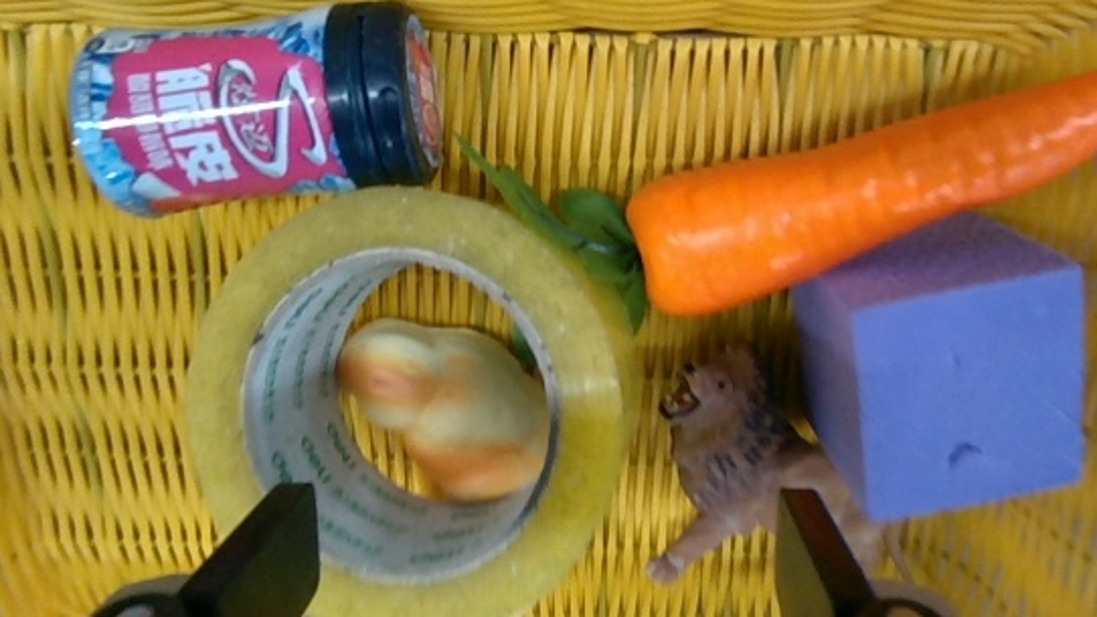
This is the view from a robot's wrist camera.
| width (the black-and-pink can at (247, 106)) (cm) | 4.1 |
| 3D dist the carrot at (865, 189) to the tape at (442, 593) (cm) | 14.7 |
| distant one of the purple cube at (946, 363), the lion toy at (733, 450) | lion toy |
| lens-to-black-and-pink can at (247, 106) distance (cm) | 18.2 |
